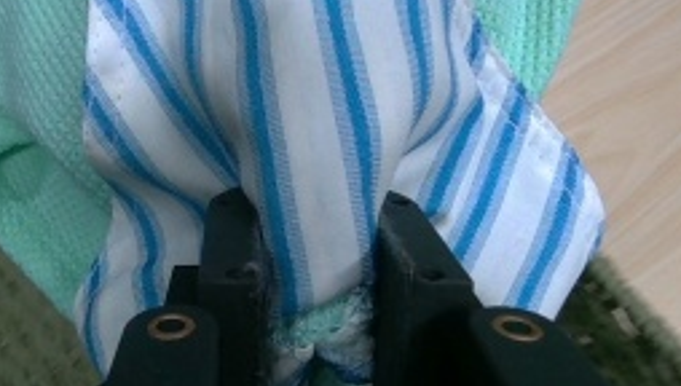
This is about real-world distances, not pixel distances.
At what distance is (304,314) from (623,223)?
0.271 m

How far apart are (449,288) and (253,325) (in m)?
0.026

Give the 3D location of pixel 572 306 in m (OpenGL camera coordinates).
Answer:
(0.072, -0.036, -0.196)

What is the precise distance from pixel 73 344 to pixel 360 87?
0.749ft

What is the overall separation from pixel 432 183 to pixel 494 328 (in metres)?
0.049

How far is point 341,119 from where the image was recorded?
88 millimetres

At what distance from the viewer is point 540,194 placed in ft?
0.407

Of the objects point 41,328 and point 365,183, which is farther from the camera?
point 41,328

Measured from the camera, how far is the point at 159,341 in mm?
65

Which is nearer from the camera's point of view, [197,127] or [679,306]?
[197,127]

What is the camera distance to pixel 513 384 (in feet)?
0.208

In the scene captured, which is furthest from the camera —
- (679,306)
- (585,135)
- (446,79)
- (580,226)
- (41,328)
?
(585,135)

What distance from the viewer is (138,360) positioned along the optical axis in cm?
6.2

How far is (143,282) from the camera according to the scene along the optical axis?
0.395 feet

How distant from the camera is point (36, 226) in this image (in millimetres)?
154

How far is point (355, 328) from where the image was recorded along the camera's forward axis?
0.305 ft

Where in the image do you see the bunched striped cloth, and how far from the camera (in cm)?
(320, 79), 8.7 cm

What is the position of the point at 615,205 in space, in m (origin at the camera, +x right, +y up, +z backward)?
(0.140, -0.006, -0.322)
